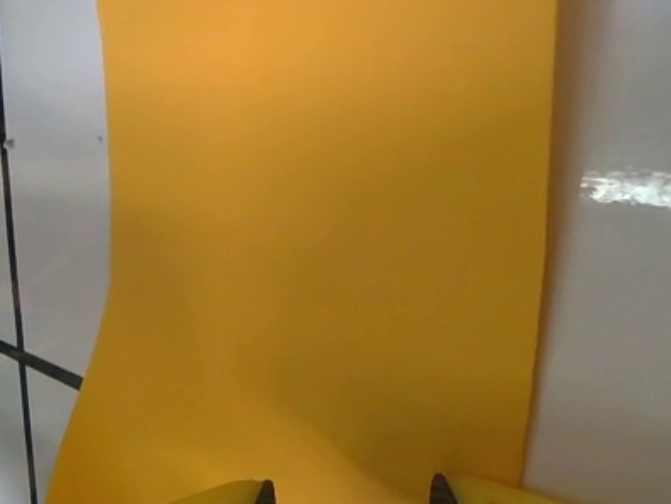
Operator: I'd like to know the distance between point <476, 369> and point <336, 435>. I need it in inches.
Robot: Just about 1 inch.
Operator: Check which of point <486, 5> and point <172, 167> is farther from the camera.
Robot: I think point <172, 167>.
Operator: Find the depth of point <570, 302>. I need it in inches.
Robot: Roughly 3 inches from the viewpoint.
Operator: Range to point <336, 435> in inches?
Robot: 4 inches.
Operator: Please compute the straight-line distance between point <172, 167> and point <521, 149>. I need it in inches.
Robot: Just about 3 inches.
Operator: Point <112, 284> vs point <521, 149>, which is nearer the lens?
Robot: Should be point <521, 149>.
